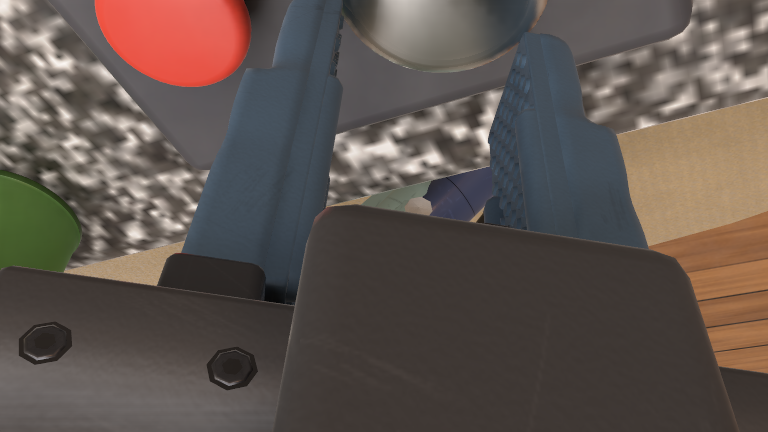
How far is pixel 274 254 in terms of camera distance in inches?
3.69

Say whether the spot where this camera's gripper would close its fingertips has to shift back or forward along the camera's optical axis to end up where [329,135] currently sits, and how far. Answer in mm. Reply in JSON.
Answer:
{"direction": "back", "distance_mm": 41}

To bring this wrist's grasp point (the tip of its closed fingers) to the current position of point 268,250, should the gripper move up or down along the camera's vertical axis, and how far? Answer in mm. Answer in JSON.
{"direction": "down", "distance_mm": 36}

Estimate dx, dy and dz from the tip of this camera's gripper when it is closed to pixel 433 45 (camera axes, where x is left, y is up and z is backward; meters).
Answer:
(-0.002, 0.004, 0.005)

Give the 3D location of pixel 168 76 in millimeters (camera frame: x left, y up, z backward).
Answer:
(59, 38, -195)

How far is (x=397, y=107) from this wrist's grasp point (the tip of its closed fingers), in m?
0.07

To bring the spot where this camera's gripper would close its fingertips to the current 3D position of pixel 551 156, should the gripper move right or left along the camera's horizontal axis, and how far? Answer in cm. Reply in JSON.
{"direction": "right", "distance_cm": 2.0}

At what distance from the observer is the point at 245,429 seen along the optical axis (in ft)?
0.21

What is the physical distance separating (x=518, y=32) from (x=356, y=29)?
0.109 feet

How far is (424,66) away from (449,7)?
1.5 centimetres

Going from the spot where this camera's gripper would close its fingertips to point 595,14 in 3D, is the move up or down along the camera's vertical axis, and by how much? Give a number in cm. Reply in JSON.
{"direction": "up", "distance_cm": 2.2}

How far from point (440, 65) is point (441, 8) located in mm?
14

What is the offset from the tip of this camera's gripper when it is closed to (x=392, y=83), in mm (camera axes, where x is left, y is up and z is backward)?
(6, 8, -59)

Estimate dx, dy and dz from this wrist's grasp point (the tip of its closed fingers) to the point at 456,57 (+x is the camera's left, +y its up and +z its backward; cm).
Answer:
(-0.7, 0.2, 0.4)

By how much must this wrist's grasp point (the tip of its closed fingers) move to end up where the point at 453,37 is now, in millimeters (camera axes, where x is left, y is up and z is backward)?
(-6, 5, 7)

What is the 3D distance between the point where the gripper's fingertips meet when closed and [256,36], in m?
0.07

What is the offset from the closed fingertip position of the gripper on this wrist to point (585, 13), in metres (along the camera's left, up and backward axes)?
(-0.046, 0.023, -0.036)

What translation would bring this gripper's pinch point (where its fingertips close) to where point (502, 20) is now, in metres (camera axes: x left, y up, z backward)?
(-0.016, 0.008, 0.011)

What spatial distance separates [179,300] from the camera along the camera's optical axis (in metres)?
0.07

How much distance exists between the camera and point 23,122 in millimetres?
267
